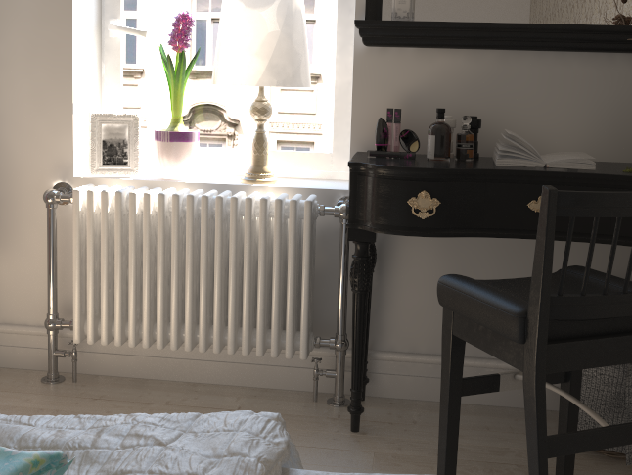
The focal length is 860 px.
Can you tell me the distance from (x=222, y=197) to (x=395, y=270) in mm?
624

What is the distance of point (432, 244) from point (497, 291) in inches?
34.1

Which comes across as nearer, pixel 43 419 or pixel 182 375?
pixel 43 419

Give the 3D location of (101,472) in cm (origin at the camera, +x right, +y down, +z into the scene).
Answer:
(-29, 31, 117)

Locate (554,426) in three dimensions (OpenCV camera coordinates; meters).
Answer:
(0.74, 0.59, 2.75)

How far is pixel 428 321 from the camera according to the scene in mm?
2891

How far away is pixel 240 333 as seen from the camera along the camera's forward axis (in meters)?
2.85

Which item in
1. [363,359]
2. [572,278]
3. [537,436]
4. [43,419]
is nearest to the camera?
[43,419]

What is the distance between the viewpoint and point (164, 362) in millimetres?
3014

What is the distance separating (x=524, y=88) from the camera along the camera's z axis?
272 cm

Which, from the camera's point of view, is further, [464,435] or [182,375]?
[182,375]

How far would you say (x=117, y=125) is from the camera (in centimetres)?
298

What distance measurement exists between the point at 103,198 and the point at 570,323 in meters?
1.55

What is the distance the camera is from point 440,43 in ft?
8.83

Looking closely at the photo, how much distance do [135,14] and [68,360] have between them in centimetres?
126

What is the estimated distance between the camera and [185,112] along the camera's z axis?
10.2ft

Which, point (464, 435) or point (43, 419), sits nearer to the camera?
point (43, 419)

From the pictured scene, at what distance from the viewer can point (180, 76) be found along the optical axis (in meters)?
2.91

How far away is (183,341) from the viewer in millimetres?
2883

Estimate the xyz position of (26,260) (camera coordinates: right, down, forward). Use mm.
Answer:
(-1014, 78, 3022)

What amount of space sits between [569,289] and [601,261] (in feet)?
2.41

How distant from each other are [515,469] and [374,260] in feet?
2.51

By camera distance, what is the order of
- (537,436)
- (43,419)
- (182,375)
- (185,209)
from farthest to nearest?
(182,375)
(185,209)
(537,436)
(43,419)
